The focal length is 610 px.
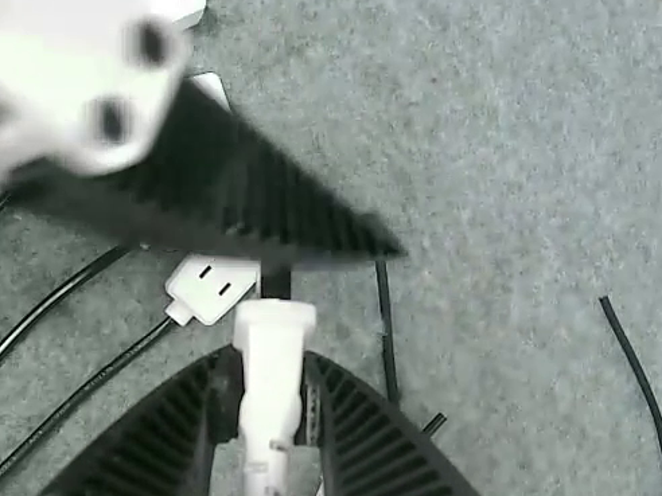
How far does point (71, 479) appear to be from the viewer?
0.287ft

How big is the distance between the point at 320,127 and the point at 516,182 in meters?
0.125

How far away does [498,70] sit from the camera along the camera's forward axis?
1.182ft

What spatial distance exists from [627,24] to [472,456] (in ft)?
0.950

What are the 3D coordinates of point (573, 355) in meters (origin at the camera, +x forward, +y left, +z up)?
(0.369, -0.146, -0.065)

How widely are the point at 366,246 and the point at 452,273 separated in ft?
0.758

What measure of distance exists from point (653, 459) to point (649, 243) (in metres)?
0.137

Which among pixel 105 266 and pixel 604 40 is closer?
pixel 105 266

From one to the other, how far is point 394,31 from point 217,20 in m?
0.097

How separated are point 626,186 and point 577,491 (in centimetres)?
19.1

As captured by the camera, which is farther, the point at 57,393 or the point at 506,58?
the point at 506,58

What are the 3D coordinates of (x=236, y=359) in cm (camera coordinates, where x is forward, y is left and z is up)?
(12.8, 2.0, -2.4)

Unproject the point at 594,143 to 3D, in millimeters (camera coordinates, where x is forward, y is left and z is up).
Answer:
(385, -163, 65)

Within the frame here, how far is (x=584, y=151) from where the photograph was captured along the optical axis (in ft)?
1.255

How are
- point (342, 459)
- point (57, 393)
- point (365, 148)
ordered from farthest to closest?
point (365, 148), point (57, 393), point (342, 459)

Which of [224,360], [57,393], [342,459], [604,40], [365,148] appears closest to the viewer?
[342,459]

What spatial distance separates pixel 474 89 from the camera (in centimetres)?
35.3

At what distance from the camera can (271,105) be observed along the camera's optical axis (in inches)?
12.16

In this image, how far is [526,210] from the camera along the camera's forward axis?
0.364 meters

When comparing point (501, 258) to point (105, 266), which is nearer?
point (105, 266)

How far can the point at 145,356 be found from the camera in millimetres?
276

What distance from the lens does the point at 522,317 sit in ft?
1.170

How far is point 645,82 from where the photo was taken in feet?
1.327
